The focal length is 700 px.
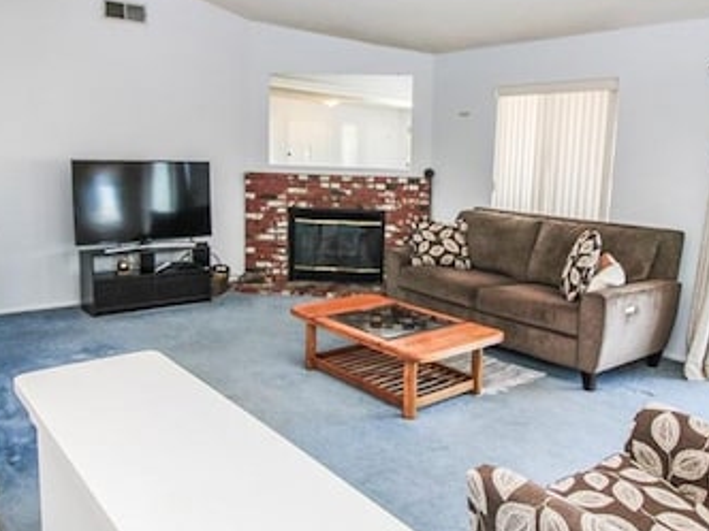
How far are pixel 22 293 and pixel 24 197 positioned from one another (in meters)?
0.80

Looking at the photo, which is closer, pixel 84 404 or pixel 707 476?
pixel 84 404

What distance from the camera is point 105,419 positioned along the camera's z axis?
106 cm

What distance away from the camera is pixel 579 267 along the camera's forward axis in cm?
441

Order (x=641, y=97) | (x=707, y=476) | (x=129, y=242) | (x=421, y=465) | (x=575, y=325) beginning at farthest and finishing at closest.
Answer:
(x=129, y=242) > (x=641, y=97) > (x=575, y=325) > (x=421, y=465) > (x=707, y=476)

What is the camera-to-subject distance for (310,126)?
24.1 ft

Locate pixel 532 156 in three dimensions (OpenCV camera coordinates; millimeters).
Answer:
(1597, -974, 6195)

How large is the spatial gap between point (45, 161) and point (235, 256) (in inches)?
78.0

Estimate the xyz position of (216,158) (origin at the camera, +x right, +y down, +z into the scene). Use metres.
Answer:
(-1.32, -1.03, 6.70)

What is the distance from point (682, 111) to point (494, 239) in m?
1.64

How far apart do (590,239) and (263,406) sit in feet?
7.68

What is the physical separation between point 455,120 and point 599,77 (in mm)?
1743

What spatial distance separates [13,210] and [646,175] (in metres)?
4.96

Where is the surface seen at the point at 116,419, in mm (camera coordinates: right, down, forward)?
(-359, 232, 1056)

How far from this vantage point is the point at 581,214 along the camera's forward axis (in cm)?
577

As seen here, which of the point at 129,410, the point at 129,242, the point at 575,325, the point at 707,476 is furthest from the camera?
the point at 129,242

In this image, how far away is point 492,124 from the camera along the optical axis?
21.3 feet

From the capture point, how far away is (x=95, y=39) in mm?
5867

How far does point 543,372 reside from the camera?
15.0 feet

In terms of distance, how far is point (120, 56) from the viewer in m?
6.02

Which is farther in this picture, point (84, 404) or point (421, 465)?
point (421, 465)

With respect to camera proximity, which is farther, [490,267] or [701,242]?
[490,267]

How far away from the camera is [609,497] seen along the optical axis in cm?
206
